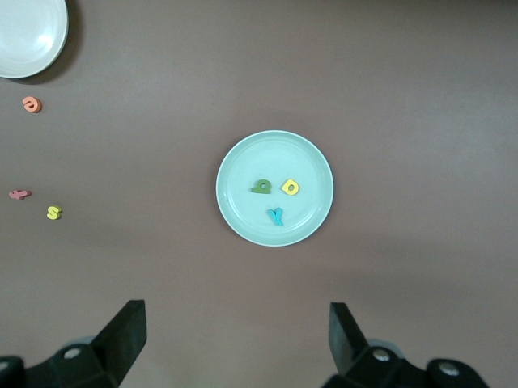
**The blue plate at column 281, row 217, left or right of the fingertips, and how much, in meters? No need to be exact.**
0.05 meters to the right to line up with the blue plate at column 281, row 217.

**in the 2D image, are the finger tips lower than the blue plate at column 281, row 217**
Yes.

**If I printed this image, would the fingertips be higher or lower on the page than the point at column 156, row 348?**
In the image, the fingertips appear higher than the point at column 156, row 348.

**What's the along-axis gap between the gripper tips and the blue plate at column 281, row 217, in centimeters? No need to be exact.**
39 centimeters forward.

